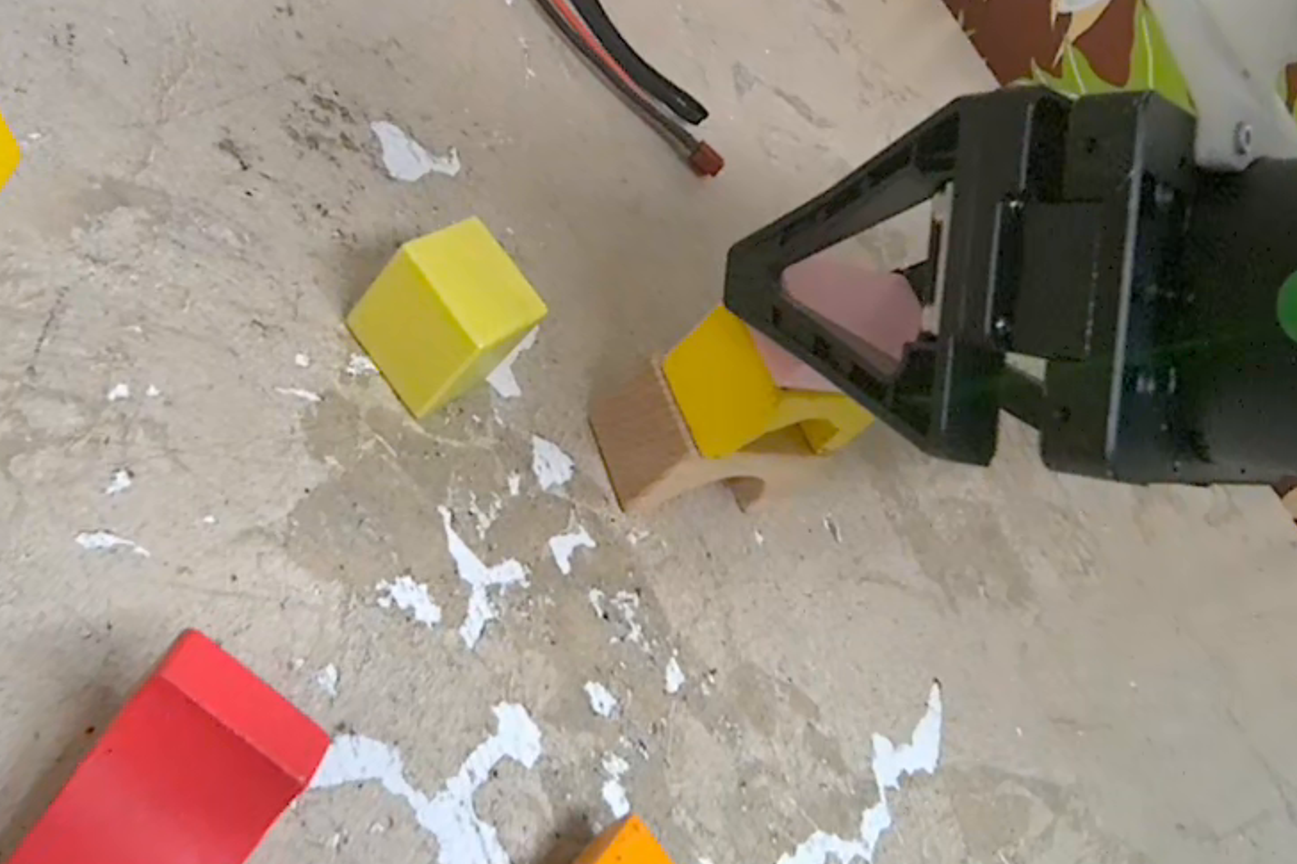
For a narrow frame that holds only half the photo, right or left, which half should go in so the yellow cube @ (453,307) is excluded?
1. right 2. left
1
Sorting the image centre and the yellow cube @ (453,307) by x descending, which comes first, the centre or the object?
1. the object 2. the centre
2
